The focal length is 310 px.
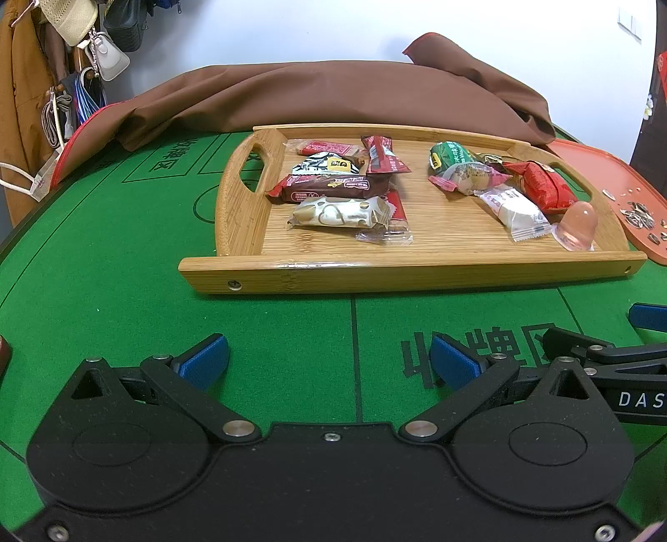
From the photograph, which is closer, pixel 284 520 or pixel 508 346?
pixel 284 520

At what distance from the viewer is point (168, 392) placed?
2.76 inches

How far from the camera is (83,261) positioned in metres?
0.20

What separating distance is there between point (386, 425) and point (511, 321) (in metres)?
0.14

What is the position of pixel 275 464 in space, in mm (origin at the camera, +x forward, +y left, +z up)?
(49, 11, -38)

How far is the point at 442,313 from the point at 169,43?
106.8 cm

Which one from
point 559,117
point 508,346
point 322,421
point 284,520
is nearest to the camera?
point 284,520

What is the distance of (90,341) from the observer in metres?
0.15

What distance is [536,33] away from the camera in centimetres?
62.9

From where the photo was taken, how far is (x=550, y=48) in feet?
2.14

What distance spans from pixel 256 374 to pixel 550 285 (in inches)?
8.08

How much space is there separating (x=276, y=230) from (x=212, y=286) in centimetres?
6.4

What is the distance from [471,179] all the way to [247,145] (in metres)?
0.20

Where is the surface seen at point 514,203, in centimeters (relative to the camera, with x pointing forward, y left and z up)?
(21.5, -14.5, 4.8)

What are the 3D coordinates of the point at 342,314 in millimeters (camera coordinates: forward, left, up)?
(173, -6, -28)

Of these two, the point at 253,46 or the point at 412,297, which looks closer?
the point at 412,297

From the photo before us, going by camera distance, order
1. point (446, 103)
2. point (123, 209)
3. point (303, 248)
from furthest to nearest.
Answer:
1. point (446, 103)
2. point (123, 209)
3. point (303, 248)

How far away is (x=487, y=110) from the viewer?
418 millimetres

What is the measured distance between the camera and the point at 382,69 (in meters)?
0.43

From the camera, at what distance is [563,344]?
128mm

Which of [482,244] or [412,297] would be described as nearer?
[412,297]

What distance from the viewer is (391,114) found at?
0.39 metres

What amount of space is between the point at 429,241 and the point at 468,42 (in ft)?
2.93
